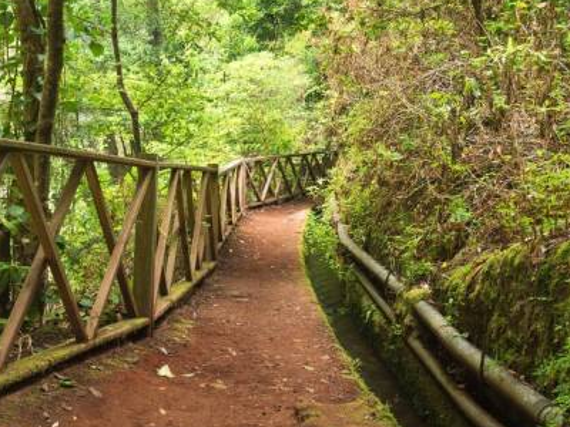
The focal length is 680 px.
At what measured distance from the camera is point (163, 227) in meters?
6.21

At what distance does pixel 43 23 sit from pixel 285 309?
4.26 metres

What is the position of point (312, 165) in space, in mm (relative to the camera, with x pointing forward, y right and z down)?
(23396, 913, -1629)

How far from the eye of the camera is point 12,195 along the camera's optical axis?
4.62m

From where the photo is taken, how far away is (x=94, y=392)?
4.26m

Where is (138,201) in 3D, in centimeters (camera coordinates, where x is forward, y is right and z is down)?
(546, -120, -10)

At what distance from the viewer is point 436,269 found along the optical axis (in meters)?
5.93

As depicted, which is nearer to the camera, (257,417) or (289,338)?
(257,417)

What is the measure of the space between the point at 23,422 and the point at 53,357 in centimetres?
68

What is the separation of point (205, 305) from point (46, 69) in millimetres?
3728

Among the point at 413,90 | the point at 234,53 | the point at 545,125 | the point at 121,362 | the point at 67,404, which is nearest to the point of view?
the point at 67,404

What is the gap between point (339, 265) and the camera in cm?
1005

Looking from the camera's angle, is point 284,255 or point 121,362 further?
point 284,255

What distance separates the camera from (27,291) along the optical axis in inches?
158

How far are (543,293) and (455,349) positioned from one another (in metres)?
0.86

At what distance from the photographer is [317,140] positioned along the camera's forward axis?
1921cm

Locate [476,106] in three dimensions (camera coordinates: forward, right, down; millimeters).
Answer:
(6969, 1871, -1064)

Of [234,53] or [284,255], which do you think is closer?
[284,255]

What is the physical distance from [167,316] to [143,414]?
96.0 inches

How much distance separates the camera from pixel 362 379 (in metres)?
6.28

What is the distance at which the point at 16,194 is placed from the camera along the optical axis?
460 cm

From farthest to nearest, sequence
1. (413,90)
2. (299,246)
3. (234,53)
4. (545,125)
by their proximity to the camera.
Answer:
(234,53) > (299,246) > (413,90) > (545,125)

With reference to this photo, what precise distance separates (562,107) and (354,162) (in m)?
4.19
